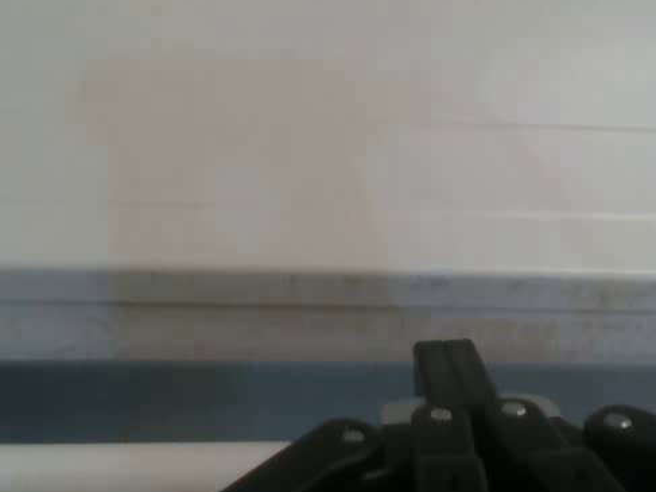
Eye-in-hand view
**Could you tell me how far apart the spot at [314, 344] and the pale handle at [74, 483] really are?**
About 7.8 centimetres

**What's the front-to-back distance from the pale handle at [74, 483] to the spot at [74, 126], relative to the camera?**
About 3.9 centimetres

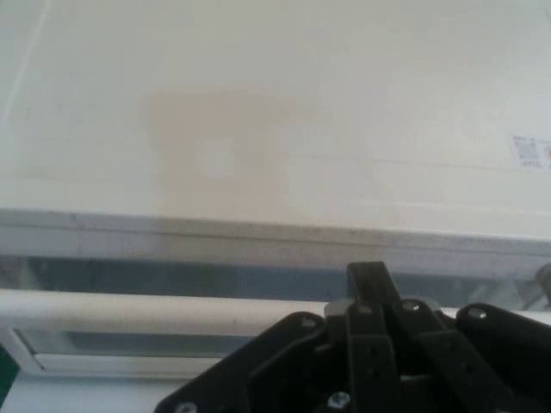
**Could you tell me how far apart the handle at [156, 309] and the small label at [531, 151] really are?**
About 27.3 centimetres

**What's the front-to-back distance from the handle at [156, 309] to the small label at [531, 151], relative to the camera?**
About 8.5 centimetres

